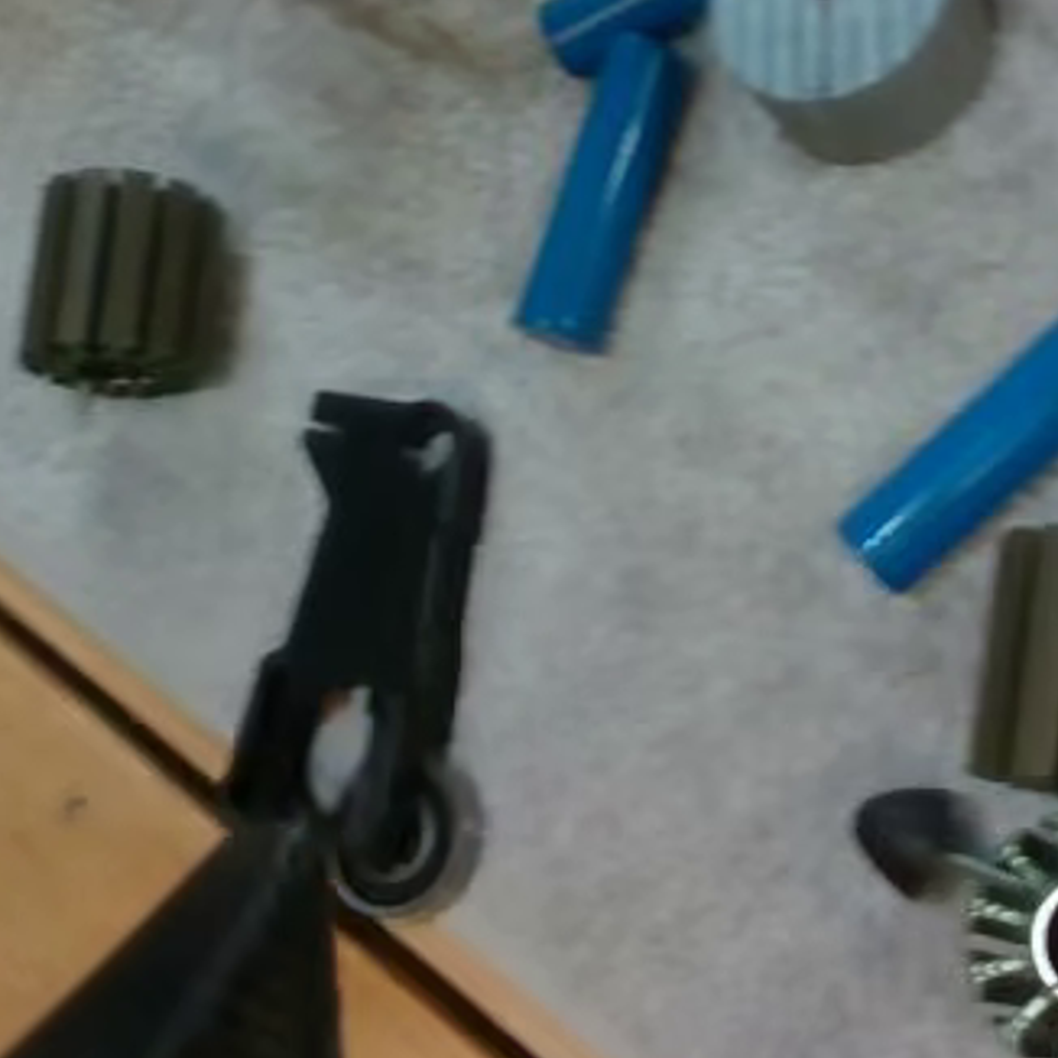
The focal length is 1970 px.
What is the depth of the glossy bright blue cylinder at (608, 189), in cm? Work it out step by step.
True span ≈ 6.6 cm
Edges: (557, 341), (658, 43)
Apparent span = √((658 - 557)² + (341 - 43)²) = 315 px
Distance from the camera = focal length · true span / apparent span = 1970 · 6.6 / 315 = 41.3 cm
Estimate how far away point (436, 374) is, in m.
0.420
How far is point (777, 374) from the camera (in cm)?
38.6
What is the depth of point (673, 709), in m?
0.374
